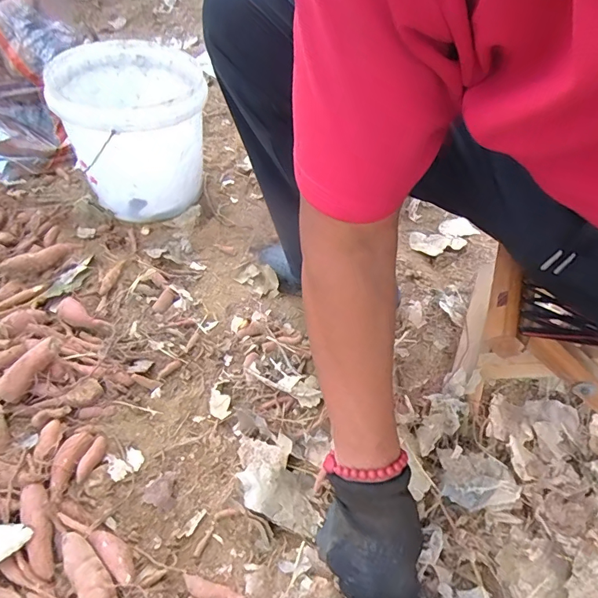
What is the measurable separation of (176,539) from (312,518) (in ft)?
0.469

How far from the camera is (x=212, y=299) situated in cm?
68.5

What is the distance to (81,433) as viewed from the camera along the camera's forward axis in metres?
0.510

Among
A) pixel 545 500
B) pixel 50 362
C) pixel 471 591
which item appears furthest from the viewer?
pixel 50 362

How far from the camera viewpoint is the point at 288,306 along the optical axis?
68.0 centimetres

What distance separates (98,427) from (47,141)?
0.699 m

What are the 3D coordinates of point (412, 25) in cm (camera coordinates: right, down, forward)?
(5.0, -12.0, 19.1)

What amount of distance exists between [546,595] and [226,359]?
0.437m

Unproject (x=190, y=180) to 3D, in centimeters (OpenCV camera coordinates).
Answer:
(-20.2, -22.0, 81.2)

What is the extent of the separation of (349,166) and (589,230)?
168 mm

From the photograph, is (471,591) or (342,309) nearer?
(342,309)

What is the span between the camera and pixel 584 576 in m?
0.423

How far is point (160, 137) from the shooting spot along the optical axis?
2.257ft

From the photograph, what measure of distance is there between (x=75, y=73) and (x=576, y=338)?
2.779 ft

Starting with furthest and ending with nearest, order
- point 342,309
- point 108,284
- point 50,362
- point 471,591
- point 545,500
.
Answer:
point 108,284
point 50,362
point 545,500
point 471,591
point 342,309

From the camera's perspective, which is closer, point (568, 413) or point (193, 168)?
point (568, 413)

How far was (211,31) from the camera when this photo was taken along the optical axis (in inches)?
15.80

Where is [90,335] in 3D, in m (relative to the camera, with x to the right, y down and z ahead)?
(-0.284, 0.050, 0.596)

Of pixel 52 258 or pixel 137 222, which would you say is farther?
pixel 137 222

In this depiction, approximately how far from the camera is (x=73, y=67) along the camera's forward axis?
0.745 m

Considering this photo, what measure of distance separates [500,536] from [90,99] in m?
0.901

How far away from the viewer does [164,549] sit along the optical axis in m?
0.445

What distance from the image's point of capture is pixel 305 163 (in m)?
0.280
